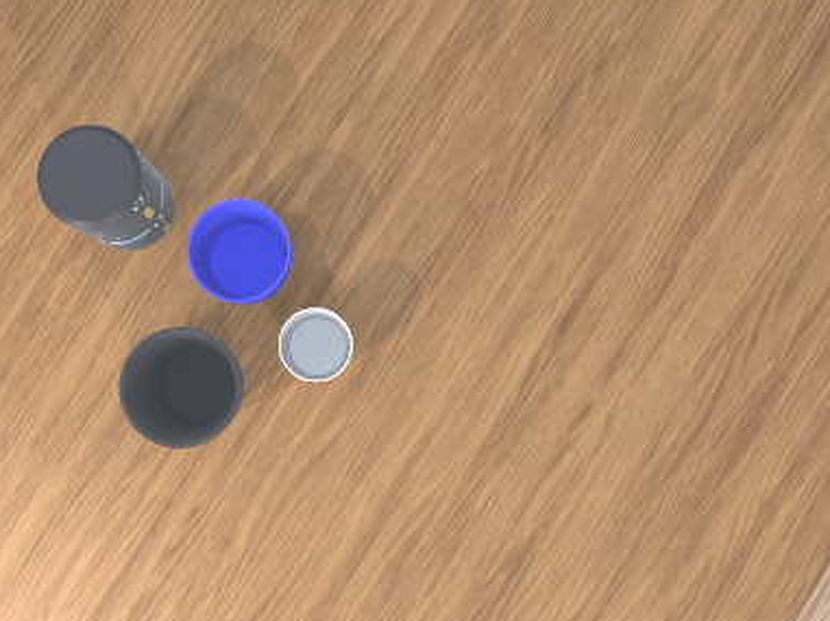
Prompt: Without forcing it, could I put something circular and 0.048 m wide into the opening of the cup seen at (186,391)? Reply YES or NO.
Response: YES

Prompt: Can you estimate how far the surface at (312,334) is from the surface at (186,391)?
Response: ~0.103 m

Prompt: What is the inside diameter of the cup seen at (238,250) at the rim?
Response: ~0.066 m

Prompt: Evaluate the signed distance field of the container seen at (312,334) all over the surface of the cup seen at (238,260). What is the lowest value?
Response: ~0.022 m

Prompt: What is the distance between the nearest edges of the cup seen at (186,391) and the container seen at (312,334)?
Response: ~0.028 m

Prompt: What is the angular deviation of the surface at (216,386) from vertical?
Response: ~90°

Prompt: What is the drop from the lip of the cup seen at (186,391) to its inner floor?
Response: ~0.086 m

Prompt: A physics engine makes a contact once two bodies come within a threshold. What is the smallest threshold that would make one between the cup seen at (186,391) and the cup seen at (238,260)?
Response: ~0.024 m

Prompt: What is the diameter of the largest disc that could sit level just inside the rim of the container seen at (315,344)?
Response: ~0.048 m

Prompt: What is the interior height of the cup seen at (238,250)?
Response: ~0.064 m

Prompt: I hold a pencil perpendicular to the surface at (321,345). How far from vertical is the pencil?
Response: ~0°

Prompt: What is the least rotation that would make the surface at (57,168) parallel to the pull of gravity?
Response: ~90°

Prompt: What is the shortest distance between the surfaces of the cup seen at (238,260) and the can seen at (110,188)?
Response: ~0.029 m

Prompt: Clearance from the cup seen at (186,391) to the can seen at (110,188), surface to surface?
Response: ~0.070 m

